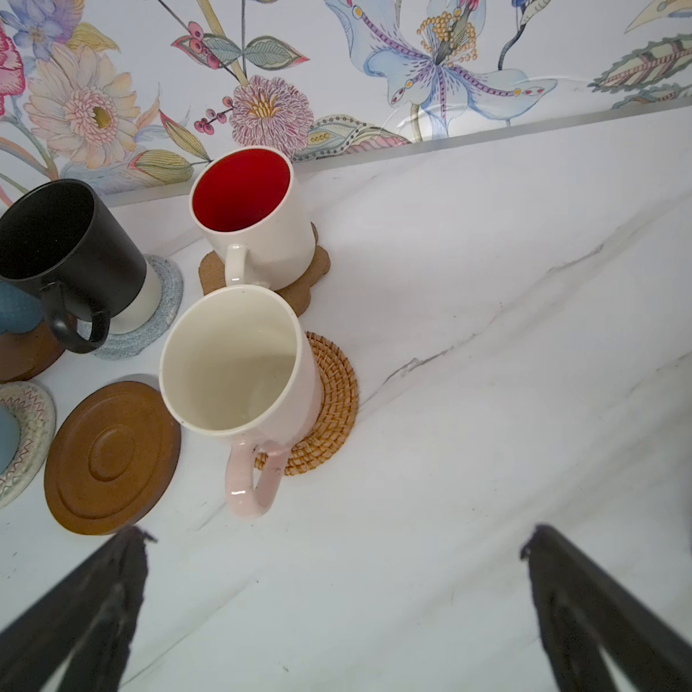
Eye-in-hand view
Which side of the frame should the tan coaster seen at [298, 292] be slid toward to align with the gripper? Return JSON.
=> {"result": "right"}
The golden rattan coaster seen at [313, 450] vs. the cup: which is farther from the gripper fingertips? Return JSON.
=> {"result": "cup"}
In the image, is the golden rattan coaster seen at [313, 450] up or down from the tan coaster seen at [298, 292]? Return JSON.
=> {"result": "down"}
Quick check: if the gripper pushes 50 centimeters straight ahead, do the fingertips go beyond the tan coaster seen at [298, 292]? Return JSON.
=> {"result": true}
